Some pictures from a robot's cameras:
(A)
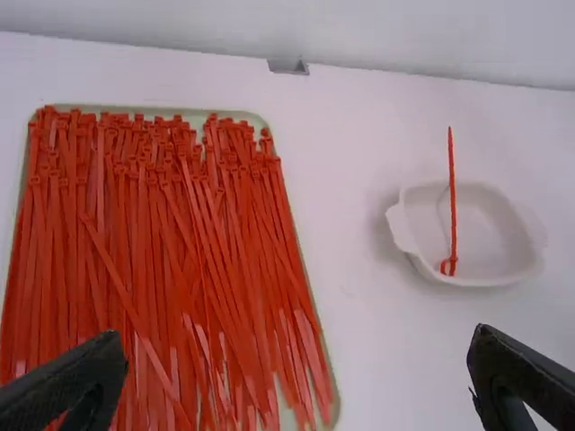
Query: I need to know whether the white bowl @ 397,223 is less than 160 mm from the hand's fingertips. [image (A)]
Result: No
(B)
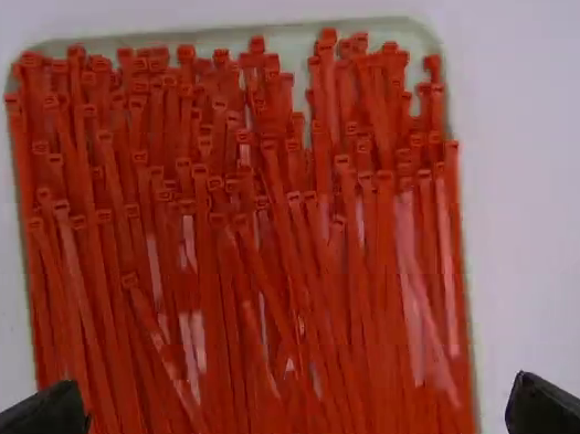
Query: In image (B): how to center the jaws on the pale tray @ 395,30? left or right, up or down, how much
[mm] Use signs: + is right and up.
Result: 62, 74
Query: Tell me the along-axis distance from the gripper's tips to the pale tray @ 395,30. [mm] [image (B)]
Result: 227
